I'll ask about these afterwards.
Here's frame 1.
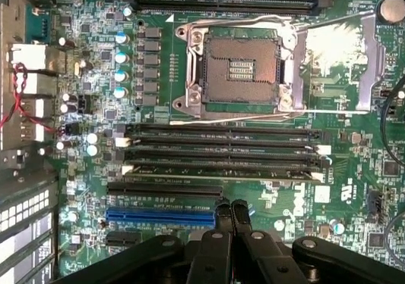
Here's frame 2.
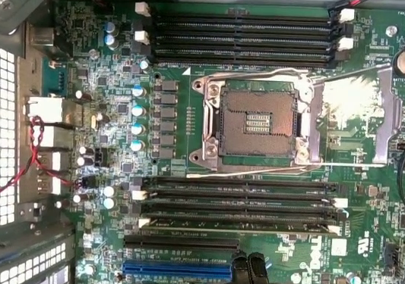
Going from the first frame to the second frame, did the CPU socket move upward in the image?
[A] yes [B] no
[B] no

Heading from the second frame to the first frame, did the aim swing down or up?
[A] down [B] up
[A] down

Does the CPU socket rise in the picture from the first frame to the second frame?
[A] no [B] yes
[A] no

